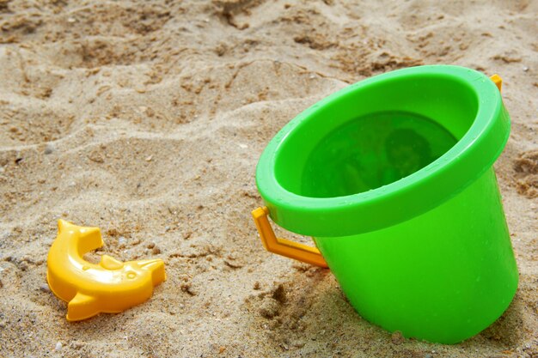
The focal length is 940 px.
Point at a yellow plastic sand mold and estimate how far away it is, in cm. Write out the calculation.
Position in the image: (96, 277)
Opposite edges: (48, 257), (150, 294)
Size in the image = sqrt((150 - 48)**2 + (294 - 257)**2) = 109 px
Physical size ~ 8.2 cm
Depth = focal length * physical size / size in the image = 940 * 8.2 / 109 = 70.7 cm
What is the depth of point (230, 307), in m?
0.703
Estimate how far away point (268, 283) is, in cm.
72.8
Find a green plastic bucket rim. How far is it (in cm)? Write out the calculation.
Position in the image: (402, 189)
Opposite edges: (272, 216), (507, 117)
Size in the image = sqrt((507 - 272)**2 + (216 - 117)**2) = 255 px
Physical size ~ 15.8 cm
Depth = focal length * physical size / size in the image = 940 * 15.8 / 255 = 58.2 cm
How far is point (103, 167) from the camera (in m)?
0.881
